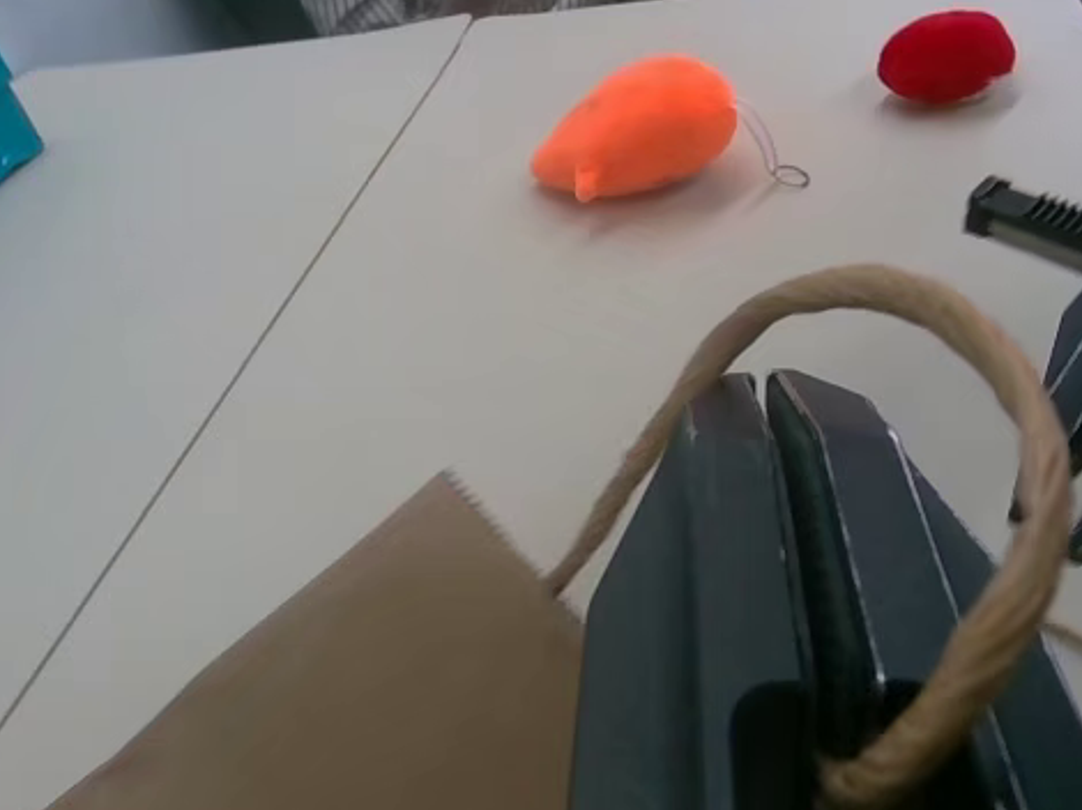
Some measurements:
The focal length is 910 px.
Q: From this vantage point, how far off is the red toy seen at (947, 54)?
A: 19.1 inches
Q: how long the orange toy seen at (659, 116) is?
A: 4.4 inches
Q: Planning a pinch grasp: is the orange toy seen at (659, 116) narrower than the 6 inches finger gap?
A: yep
Q: would the red toy seen at (947, 54) be more than 6 inches across
A: nope
Q: What's the range from the camera to the orange toy seen at (659, 116)?
A: 18.2 inches
